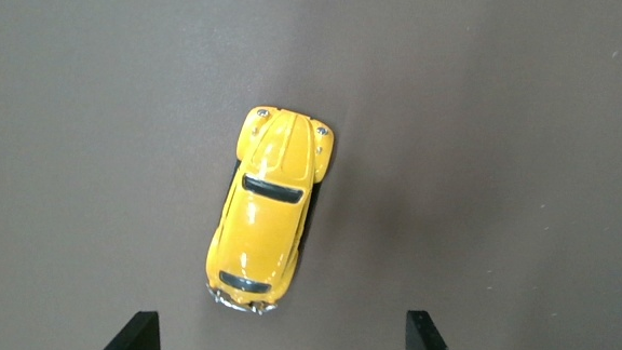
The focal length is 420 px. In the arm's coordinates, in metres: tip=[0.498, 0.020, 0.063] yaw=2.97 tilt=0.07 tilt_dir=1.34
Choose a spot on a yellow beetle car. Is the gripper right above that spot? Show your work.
Yellow beetle car: pixel (283, 145)
Going straight down, the gripper lands at: (289, 268)
Error right in the picture ≈ -0.002 m
Error up in the picture ≈ 0.063 m
Picture right, in the arm's axes = (cos(yaw), sin(yaw)) = (cos(2.97), sin(2.97)) = (-0.985, 0.171)
Picture up, in the arm's axes = (-sin(yaw), cos(yaw)) = (-0.171, -0.985)
Move = error right * picture right + error up * picture up = -0.002 * (-0.985, 0.171) + 0.063 * (-0.171, -0.985) = (-0.009, -0.062) m
Goal = tip + move = (0.498, 0.020) + (-0.009, -0.062) = (0.489, -0.042) m
Distance to move = sqrt((-0.009)^2 + (-0.062)^2) = 0.063 m
Lined up (within 0.02 m)? 0.063 >= 0.02, so no
